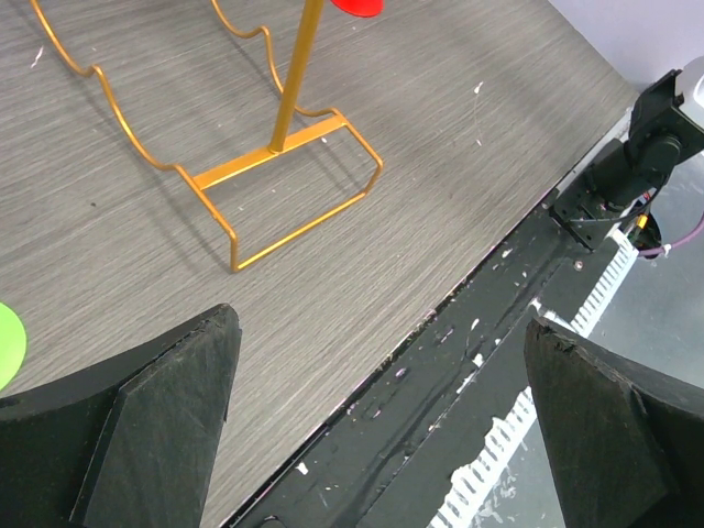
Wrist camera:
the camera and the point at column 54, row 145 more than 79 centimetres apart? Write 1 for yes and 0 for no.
0
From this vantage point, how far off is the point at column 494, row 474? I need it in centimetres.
37.7 centimetres
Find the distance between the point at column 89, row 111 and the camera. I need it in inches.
15.9 inches
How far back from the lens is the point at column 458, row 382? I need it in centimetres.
40.3 centimetres
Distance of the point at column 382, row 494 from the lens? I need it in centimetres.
34.7 centimetres
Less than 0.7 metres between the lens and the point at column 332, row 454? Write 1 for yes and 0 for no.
1
